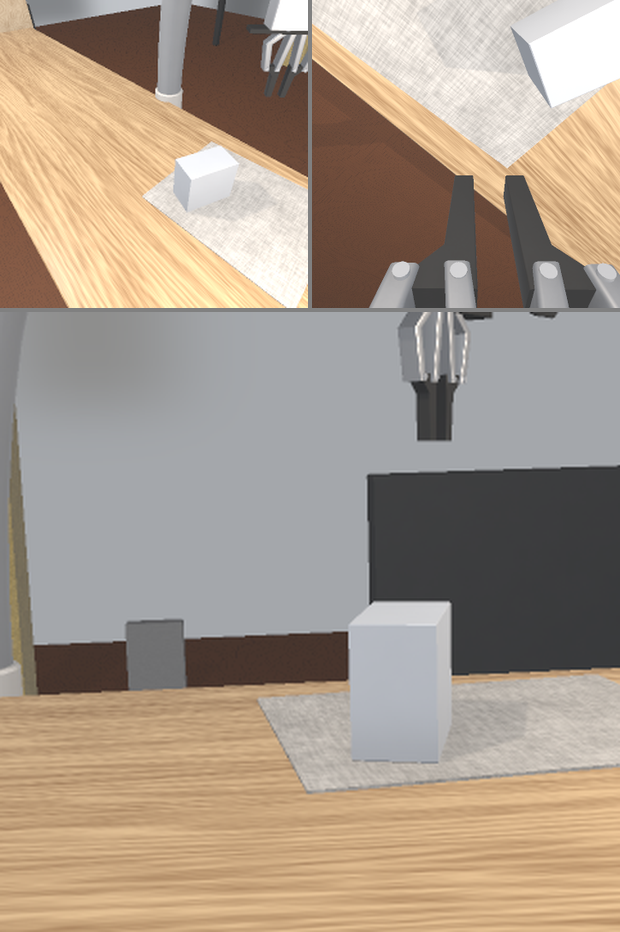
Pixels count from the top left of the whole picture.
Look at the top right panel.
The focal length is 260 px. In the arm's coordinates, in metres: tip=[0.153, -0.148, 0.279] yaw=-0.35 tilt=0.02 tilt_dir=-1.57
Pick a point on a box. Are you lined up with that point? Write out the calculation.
Box: pixel (594, 43)
Going straight down, the gripper lands at: (473, 61)
Offset right in the picture ≈ 0.083 m
Offset up in the picture ≈ 0.036 m
Picture right, in the arm's axes = (cos(yaw), sin(yaw)) = (cos(-0.35), sin(-0.35)) = (0.939, -0.343)
Picture up, in the arm's axes = (-sin(yaw), cos(yaw)) = (0.343, 0.939)
Move = offset right × picture right + offset up × picture up = 0.083 × (0.939, -0.343) + 0.036 × (0.343, 0.939) = (0.090, 0.005) m
Goal = tip + move = (0.153, -0.148) + (0.090, 0.005) = (0.243, -0.143) m
Distance to move = √(0.090² + 0.005²) = 0.090 m
Lined up (within 0.02 m)? 0.090 ≥ 0.02, so no
